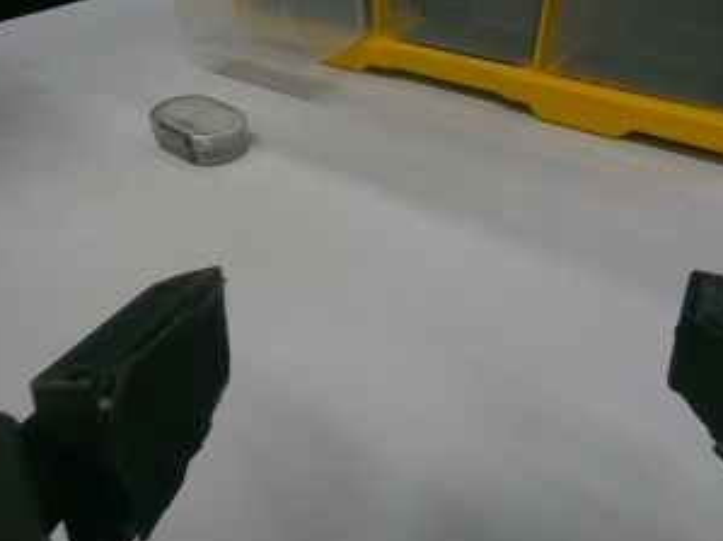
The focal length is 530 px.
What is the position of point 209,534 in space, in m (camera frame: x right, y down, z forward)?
(-0.043, 0.076, 0.154)

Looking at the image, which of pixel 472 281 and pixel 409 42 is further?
pixel 409 42

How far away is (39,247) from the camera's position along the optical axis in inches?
10.19

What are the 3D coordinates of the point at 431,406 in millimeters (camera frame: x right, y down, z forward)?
(24, 47, 179)

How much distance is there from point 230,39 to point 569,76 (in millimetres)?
225

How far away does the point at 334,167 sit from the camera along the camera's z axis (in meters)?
0.30

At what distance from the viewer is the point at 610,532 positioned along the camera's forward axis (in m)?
0.14

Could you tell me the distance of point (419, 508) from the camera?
0.505 feet

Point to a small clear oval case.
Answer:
(199,129)

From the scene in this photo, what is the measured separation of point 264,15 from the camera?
1.086 ft

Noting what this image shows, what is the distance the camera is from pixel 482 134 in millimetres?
314

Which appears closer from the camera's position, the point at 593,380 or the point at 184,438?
the point at 184,438

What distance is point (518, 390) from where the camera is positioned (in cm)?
18.1

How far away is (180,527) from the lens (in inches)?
6.15

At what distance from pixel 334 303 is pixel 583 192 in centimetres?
14.4

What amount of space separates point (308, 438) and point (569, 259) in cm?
13.6

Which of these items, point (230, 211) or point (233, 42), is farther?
point (233, 42)

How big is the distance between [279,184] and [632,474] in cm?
21.2
